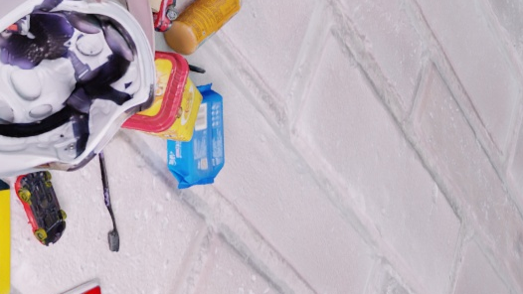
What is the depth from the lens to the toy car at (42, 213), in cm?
115.7
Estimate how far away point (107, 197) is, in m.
1.26
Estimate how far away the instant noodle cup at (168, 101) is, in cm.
128.2
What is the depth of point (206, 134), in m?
1.36
